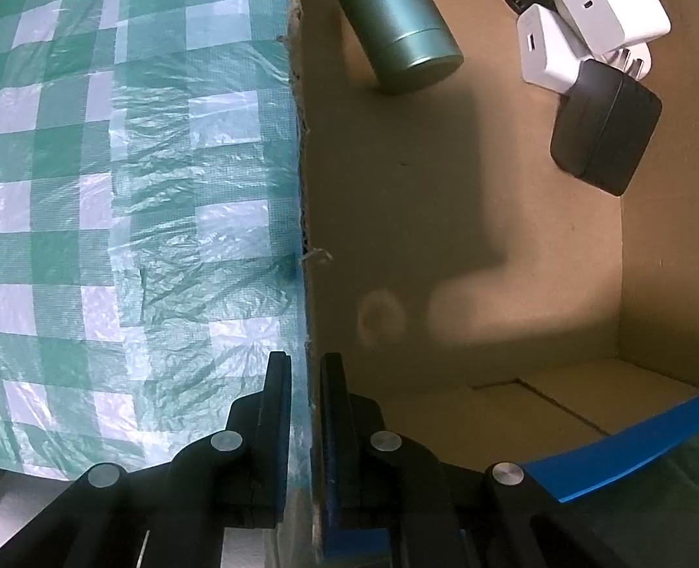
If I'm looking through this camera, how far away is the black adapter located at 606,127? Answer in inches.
The black adapter located at 606,127 sits about 6.4 in away.
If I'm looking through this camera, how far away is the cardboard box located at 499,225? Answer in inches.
The cardboard box located at 499,225 sits about 8.2 in away.
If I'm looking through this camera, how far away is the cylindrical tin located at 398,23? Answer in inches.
The cylindrical tin located at 398,23 sits about 5.9 in away.
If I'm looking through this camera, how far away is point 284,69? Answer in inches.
Point 284,69 sits about 7.2 in away.
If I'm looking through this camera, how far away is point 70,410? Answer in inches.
Point 70,410 sits about 7.1 in away.
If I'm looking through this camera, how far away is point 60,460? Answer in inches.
Point 60,460 sits about 7.1 in away.
